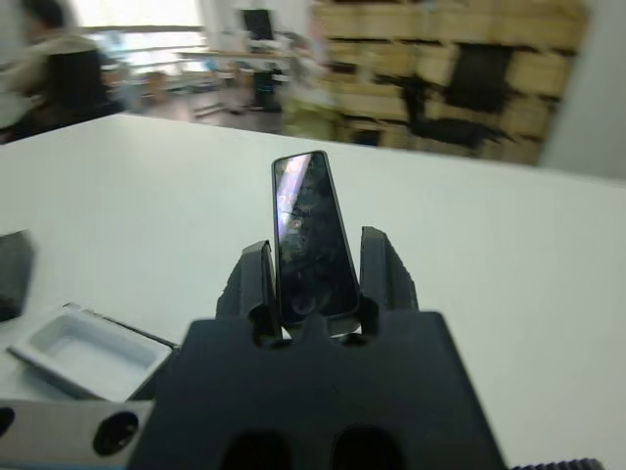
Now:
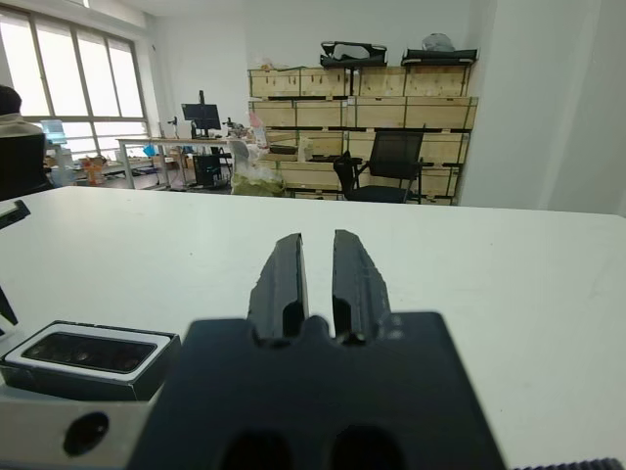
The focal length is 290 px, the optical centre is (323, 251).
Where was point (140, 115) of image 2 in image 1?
[198, 23]
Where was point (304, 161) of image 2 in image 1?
[368, 82]
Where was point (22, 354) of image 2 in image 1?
[29, 348]
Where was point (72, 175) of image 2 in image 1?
[135, 91]
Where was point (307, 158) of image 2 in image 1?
[371, 78]
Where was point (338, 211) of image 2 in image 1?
[392, 166]
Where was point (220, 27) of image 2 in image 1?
out of view
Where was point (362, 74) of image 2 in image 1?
out of view
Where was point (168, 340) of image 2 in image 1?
[169, 349]
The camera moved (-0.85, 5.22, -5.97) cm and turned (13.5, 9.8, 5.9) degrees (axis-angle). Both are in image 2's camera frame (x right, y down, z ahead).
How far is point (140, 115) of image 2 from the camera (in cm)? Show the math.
Match in image 1: (198, 23)
Lens distortion: small
With the camera's turn undone = (198, 23) rotated by (-13.5, -9.8, -5.9) degrees = (138, 118)
Parallax in y = 118 - 115 = 3 px, too small to triangulate
Depth by eye ~ 432.3 cm
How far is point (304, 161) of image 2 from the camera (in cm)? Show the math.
Match in image 1: (368, 82)
Lens distortion: small
With the camera's turn undone = (368, 82) rotated by (-13.5, -9.8, -5.9) degrees = (304, 164)
Parallax in y = 164 - 161 = 3 px, too small to triangulate
Depth by eye ~ 269.7 cm
